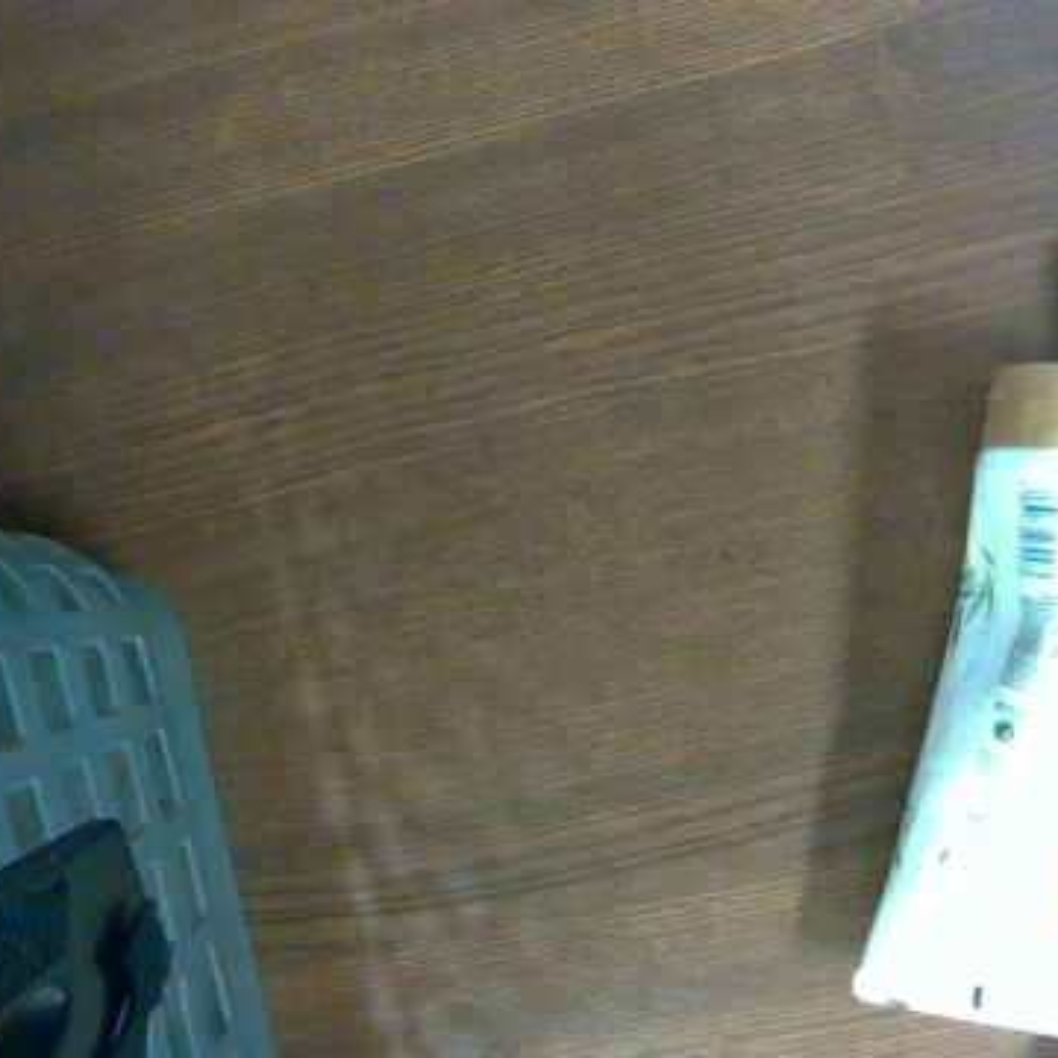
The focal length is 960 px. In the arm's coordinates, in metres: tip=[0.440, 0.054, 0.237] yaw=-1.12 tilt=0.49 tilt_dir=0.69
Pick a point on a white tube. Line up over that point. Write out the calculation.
White tube: at (977, 956)
Going straight down, the gripper lands at: (703, 643)
Offset right in the picture ≈ 0.090 m
Offset up in the picture ≈ -0.098 m
Picture right, in the arm's axes = (cos(yaw), sin(yaw)) = (cos(-1.12), sin(-1.12)) = (0.436, -0.900)
Picture up, in the arm's axes = (-sin(yaw), cos(yaw)) = (0.900, 0.436)
Move = offset right × picture right + offset up × picture up = 0.090 × (0.436, -0.900) + (-0.098) × (0.900, 0.436) = (-0.049, -0.124) m
Target = tip + move = (0.440, 0.054) + (-0.049, -0.124) = (0.391, -0.070) m
Distance to move = √((-0.049)² + (-0.124)²) = 0.133 m
Lined up already (within 0.02 m)? 0.133 ≥ 0.02, so no
